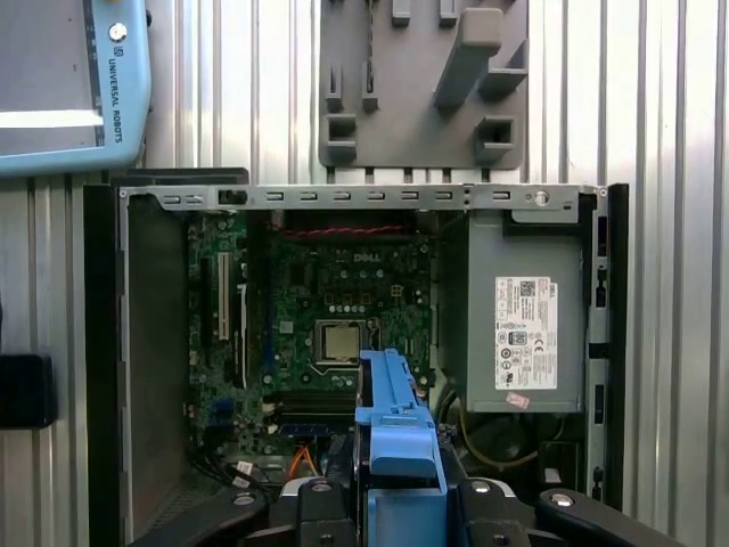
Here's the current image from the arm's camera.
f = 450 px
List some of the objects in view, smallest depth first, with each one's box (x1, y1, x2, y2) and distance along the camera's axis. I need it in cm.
computer processor: [312, 319, 367, 374]; 44.7 cm
green computer motherboard: [188, 213, 433, 457]; 45.2 cm
black smartphone: [0, 354, 57, 430]; 46.3 cm

